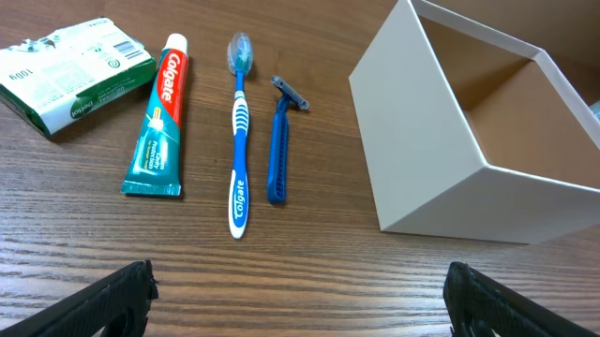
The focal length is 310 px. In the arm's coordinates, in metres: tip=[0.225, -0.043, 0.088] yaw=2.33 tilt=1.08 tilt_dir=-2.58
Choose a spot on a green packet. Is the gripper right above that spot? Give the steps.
Green packet: pixel (67, 71)
Spot straight below the gripper: (236, 319)
Offset right in the image ~ -0.129 m
Offset up in the image ~ 0.129 m
Image right, in the arm's axes = (cos(yaw), sin(yaw)) = (cos(2.33), sin(2.33)) = (-0.688, 0.725)
Image up, in the arm's axes = (-sin(yaw), cos(yaw)) = (-0.725, -0.688)
Move = offset right * image right + offset up * image up = -0.129 * (-0.688, 0.725) + 0.129 * (-0.725, -0.688) = (-0.005, -0.182) m
Target = tip + move = (0.225, -0.043) + (-0.005, -0.182) = (0.220, -0.225) m
Length of the move = sqrt((-0.005)**2 + (-0.182)**2) = 0.182 m
Lined up (within 0.02 m)? 0.182 >= 0.02, so no
